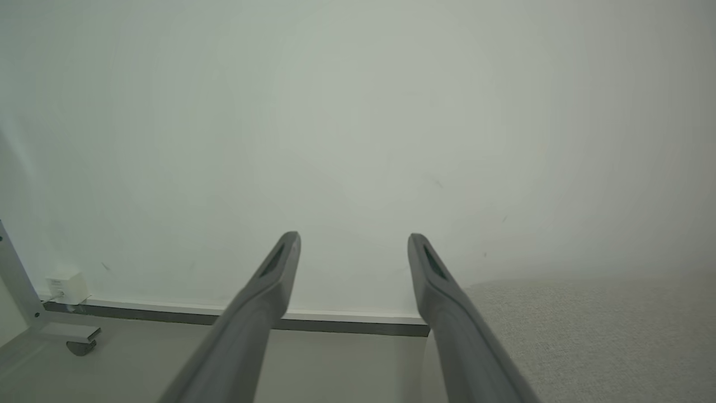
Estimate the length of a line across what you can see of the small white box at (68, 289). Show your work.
Actual span ≈ 10.3 cm
Opposite edges: (63, 272), (73, 305)
Apparent span = √((73 - 63)² + (305 - 272)²) = 34 px
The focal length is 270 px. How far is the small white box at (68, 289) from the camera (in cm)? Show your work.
Depth = focal length × actual span / apparent span = 270 × 10.3 / 34 = 81.8 cm
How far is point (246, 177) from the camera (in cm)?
64.3
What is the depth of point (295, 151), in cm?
61.1
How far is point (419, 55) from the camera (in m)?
0.521
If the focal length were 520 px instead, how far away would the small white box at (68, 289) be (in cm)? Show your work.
Depth = focal length × actual span / apparent span = 520 × 10.3 / 34 = 157.5 cm
